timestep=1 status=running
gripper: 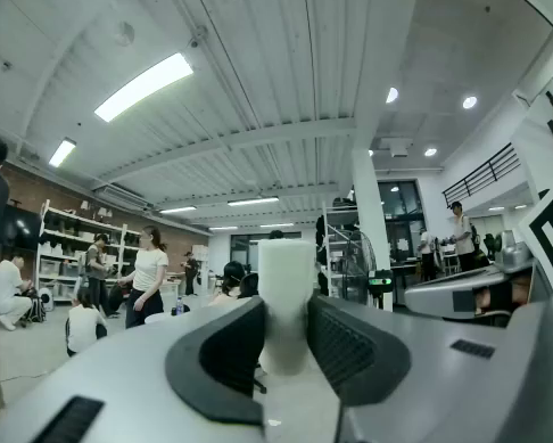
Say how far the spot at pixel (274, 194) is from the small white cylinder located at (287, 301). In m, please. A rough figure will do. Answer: 3.8
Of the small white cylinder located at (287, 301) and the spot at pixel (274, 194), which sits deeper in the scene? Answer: spot at pixel (274, 194)
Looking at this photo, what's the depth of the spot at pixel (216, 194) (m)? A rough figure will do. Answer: 3.9
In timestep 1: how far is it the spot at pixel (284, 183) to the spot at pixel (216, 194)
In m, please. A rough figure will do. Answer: 1.6
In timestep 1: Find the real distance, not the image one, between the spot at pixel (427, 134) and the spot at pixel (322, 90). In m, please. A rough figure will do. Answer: 2.0
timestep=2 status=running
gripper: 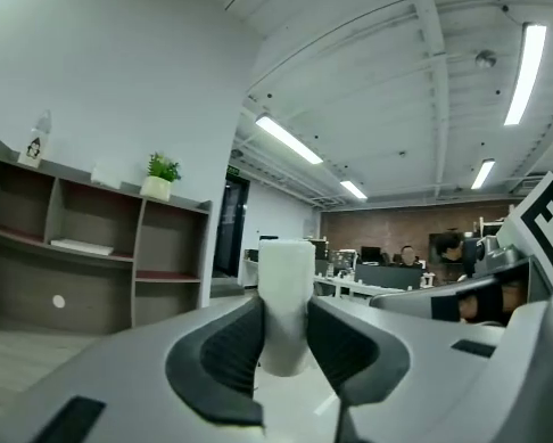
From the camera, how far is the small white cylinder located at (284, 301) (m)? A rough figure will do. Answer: 0.1
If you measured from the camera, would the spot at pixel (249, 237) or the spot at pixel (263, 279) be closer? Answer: spot at pixel (263, 279)
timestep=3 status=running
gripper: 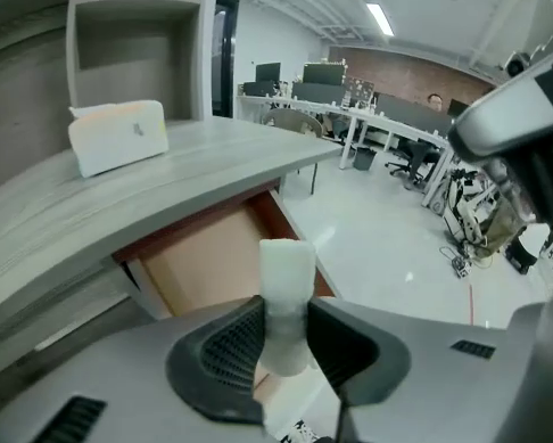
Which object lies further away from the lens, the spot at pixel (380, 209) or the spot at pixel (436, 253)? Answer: spot at pixel (380, 209)
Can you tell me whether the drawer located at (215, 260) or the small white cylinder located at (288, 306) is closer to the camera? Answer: small white cylinder
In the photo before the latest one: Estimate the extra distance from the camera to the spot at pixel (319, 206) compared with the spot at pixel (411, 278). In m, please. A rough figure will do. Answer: 3.6
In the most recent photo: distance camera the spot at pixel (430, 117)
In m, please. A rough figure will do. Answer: 1.1
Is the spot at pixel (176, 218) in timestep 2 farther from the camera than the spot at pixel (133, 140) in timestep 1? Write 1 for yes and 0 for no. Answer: 0
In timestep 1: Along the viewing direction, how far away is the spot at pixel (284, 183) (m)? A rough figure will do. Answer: 3.6
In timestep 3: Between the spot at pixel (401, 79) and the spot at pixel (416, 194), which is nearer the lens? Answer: spot at pixel (416, 194)
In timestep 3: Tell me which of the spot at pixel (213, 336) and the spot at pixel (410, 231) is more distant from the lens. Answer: spot at pixel (410, 231)
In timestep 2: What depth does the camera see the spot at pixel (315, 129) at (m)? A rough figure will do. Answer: 2.1
